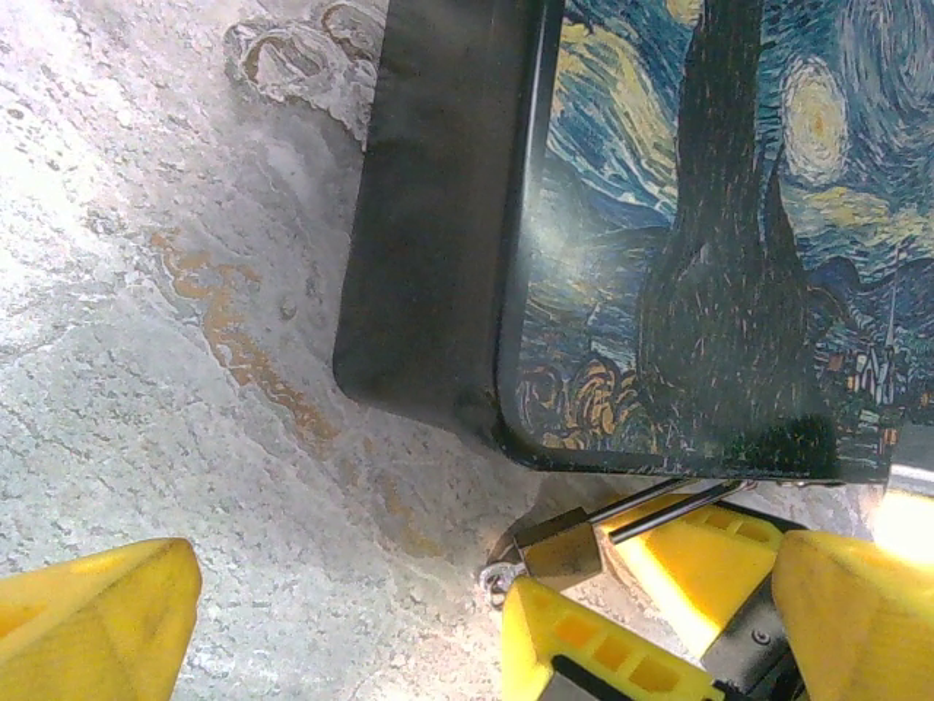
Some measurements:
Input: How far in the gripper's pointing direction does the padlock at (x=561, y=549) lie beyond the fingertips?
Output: 7.5 cm more.
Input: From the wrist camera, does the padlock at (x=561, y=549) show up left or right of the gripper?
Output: Should be right.
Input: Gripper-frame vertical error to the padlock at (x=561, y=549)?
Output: You'd move 7.0 cm down.
